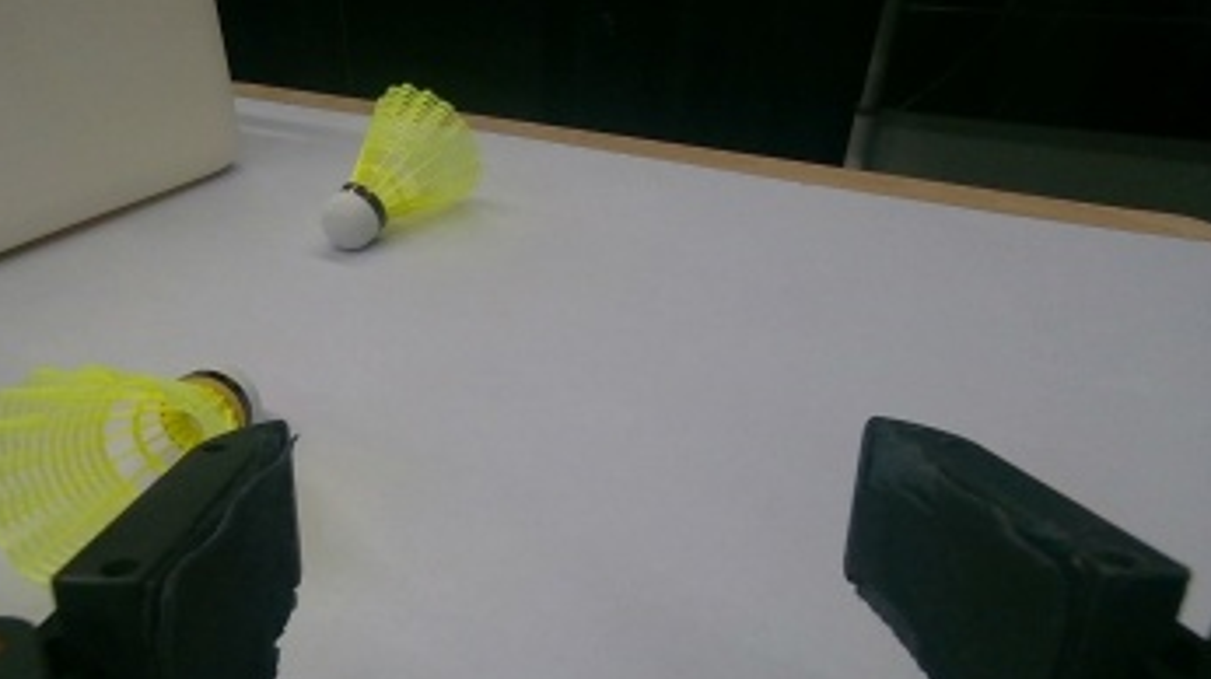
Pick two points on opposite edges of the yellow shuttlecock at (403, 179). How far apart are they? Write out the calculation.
Physical span ≈ 4.7 cm
Edges: (362, 158), (449, 202)
Span in the image = √((449 − 362)² + (202 − 158)²) = 97 px
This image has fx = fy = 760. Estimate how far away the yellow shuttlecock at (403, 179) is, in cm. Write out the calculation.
Distance from the camera = focal length × physical span ÷ span in the image = 760 × 4.7 ÷ 97 = 36.8 cm
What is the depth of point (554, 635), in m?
0.179
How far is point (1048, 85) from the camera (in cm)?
140.6
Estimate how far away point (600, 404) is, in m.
0.255
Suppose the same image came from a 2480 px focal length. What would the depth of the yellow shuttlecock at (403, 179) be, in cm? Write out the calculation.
Distance from the camera = focal length × physical span ÷ span in the image = 2480 × 4.7 ÷ 97 = 120.2 cm
